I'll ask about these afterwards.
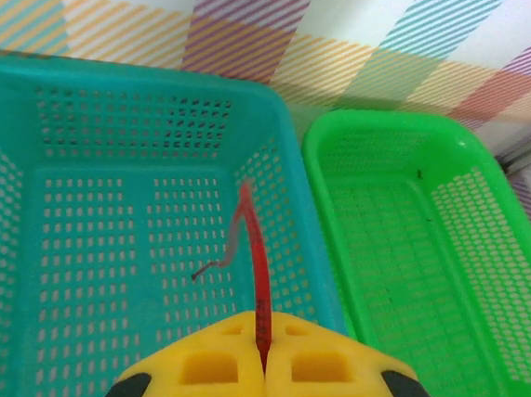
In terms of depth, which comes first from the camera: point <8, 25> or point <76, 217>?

point <8, 25>

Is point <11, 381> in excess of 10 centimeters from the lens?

yes

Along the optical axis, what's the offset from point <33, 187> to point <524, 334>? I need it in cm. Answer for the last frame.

8.0 centimeters

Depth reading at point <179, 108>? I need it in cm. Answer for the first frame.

33.5 centimeters

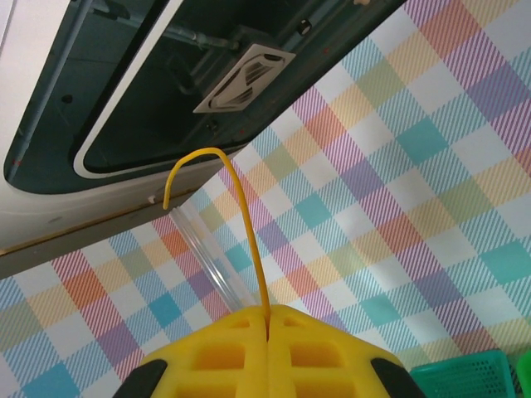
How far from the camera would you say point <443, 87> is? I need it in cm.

73.6 centimeters

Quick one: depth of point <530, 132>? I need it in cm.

68.1 centimeters

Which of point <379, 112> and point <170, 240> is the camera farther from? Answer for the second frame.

point <170, 240>

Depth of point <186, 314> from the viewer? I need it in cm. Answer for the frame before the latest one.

33.2 centimeters

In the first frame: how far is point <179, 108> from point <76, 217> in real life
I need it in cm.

13.8 centimeters

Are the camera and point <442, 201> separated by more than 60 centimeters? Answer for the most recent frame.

yes

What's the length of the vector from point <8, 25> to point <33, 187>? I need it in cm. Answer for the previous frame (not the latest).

13.6 centimeters

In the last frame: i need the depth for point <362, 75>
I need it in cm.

81.7 centimeters

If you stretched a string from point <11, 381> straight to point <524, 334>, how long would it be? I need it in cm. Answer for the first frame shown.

49.0 centimeters

